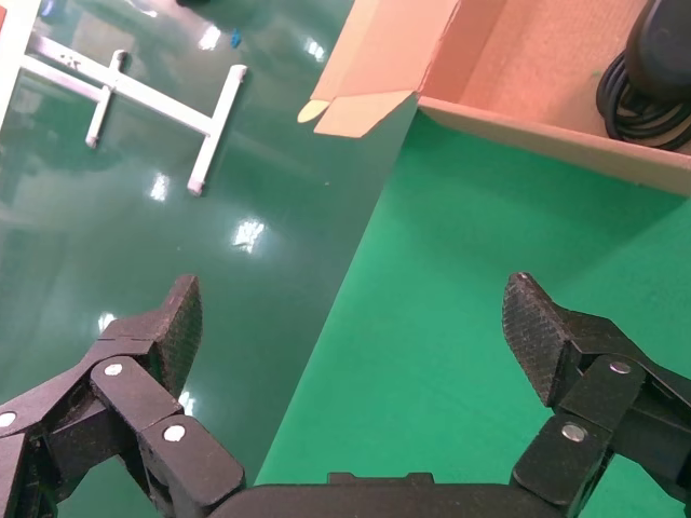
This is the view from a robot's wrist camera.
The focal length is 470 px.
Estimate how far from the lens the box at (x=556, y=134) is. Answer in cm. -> 29.6
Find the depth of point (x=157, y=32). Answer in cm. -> 166.6
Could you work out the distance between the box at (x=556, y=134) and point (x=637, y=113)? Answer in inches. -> 2.1
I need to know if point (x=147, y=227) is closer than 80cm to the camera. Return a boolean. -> False
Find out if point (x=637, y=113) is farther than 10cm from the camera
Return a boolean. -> True
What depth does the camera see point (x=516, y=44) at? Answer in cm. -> 37.2
